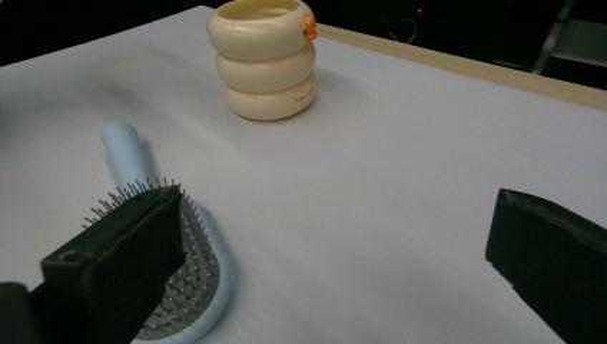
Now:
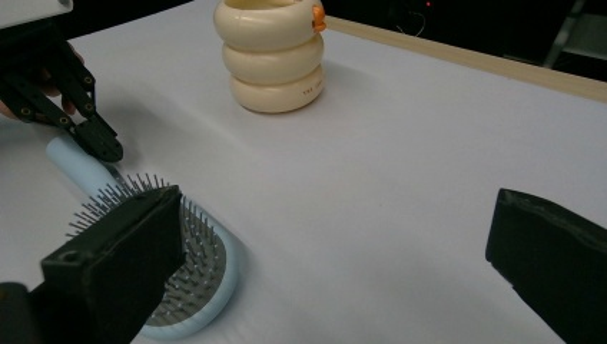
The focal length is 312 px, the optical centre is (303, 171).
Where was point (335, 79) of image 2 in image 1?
[328, 86]
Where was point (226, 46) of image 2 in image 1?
[220, 55]
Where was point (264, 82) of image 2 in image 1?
[257, 90]
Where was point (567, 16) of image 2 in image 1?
[554, 22]
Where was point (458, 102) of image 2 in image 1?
[448, 108]
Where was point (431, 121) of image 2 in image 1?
[422, 126]
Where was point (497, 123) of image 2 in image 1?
[486, 128]
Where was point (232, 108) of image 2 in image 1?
[226, 116]
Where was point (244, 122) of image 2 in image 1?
[238, 130]
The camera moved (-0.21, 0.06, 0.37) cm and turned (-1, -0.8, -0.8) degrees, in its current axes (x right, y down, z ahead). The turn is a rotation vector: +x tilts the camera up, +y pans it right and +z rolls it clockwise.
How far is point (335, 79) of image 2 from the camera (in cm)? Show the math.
Same point in image 1: (328, 86)
Lens distortion: small
Corrected for the turn = (328, 86) rotated by (1, 0.8, 0.8) degrees = (334, 80)
Disparity in x = 334 - 335 = -1 px, too small to triangulate
Estimated depth ~ 36.7 cm
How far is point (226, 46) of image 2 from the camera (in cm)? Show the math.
Same point in image 1: (220, 55)
Lens distortion: small
Corrected for the turn = (220, 55) rotated by (1, 0.8, 0.8) degrees = (226, 48)
Disparity in y = 48 - 46 = 2 px, too small to triangulate
Estimated depth ~ 29.2 cm
